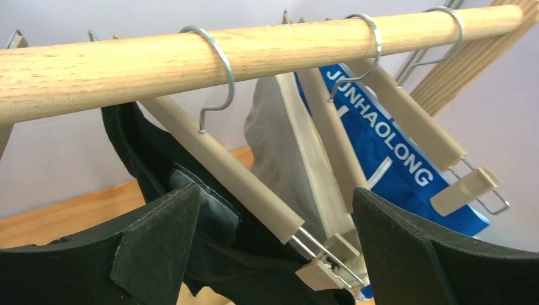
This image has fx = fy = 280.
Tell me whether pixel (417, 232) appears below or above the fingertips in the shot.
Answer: below
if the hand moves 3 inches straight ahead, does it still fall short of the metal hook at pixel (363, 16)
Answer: yes
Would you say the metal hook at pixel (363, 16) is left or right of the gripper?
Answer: right
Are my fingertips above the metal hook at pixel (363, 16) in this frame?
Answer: no
